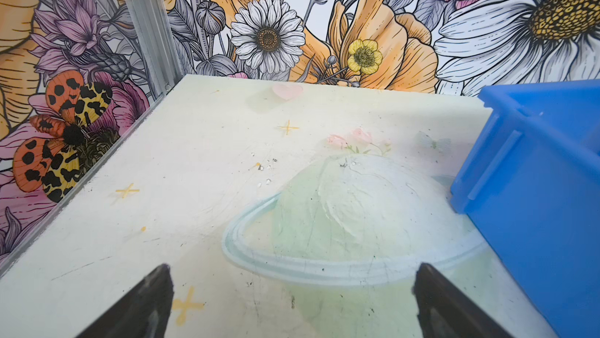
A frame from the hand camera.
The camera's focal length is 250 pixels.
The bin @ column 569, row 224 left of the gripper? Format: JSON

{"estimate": false}

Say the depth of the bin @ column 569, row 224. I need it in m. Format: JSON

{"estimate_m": 0.158}

